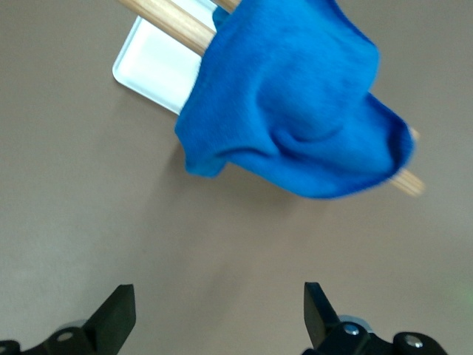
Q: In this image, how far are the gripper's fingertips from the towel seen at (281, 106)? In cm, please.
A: Roughly 10.8 cm.
